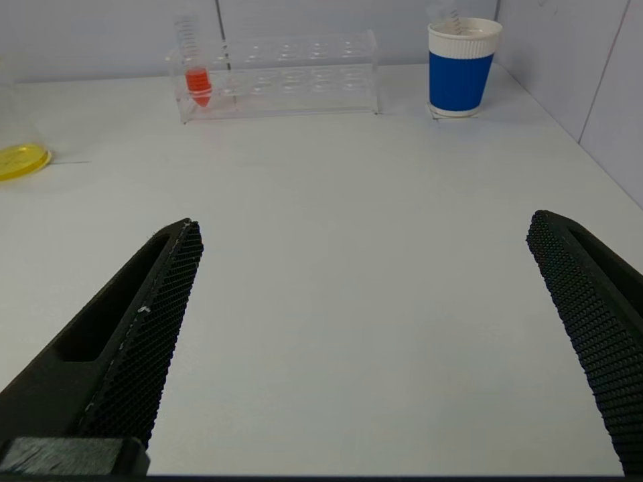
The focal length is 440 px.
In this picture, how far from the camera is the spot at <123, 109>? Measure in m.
0.575 m
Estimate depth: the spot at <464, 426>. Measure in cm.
21.8 cm
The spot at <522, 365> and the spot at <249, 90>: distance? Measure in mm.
448 mm
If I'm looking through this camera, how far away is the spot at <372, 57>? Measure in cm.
50.9 cm
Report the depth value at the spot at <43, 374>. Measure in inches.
2.9 in
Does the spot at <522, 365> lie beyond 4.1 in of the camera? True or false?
true
